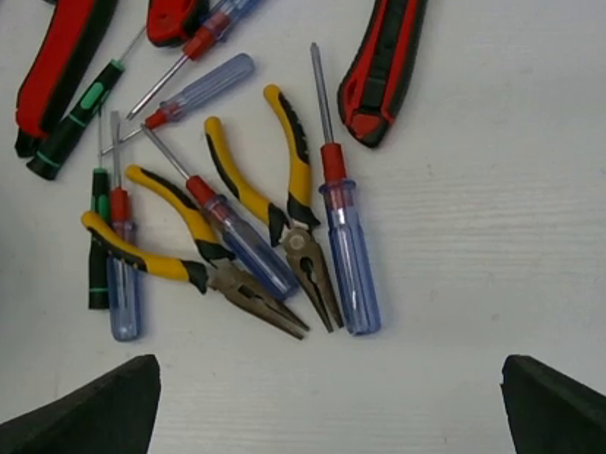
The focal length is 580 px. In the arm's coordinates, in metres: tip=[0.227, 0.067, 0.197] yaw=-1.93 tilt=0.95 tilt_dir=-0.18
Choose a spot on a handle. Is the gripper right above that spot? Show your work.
Handle: at (375, 87)
Going straight down, the gripper lands at: (413, 348)
Offset right in the picture ≈ -0.018 m
Offset up in the picture ≈ 0.158 m
Picture right, in the arm's axes = (cos(yaw), sin(yaw)) = (cos(-1.93), sin(-1.93)) = (-0.352, -0.936)
Picture up, in the arm's axes = (-sin(yaw), cos(yaw)) = (0.936, -0.352)
Move = offset right · picture right + offset up · picture up = -0.018 · (-0.352, -0.936) + 0.158 · (0.936, -0.352) = (0.154, -0.039) m
Goal = tip + move = (0.227, 0.067) + (0.154, -0.039) = (0.381, 0.028) m
Length of the move = √(0.154² + (-0.039)²) = 0.159 m
Lined up (within 0.02 m)? 0.159 ≥ 0.02, so no
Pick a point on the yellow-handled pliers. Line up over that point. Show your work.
Yellow-handled pliers: at (290, 230)
Going straight down, the gripper lands at: (413, 348)
Offset right in the picture ≈ -0.075 m
Offset up in the picture ≈ 0.075 m
Picture right, in the arm's axes = (cos(yaw), sin(yaw)) = (cos(-1.93), sin(-1.93)) = (-0.352, -0.936)
Picture up, in the arm's axes = (-sin(yaw), cos(yaw)) = (0.936, -0.352)
Move = offset right · picture right + offset up · picture up = -0.075 · (-0.352, -0.936) + 0.075 · (0.936, -0.352) = (0.097, 0.044) m
Goal = tip + move = (0.227, 0.067) + (0.097, 0.044) = (0.324, 0.111) m
Length of the move = √(0.097² + 0.044²) = 0.107 m
Lined up already (within 0.02 m)? 0.107 ≥ 0.02, so no
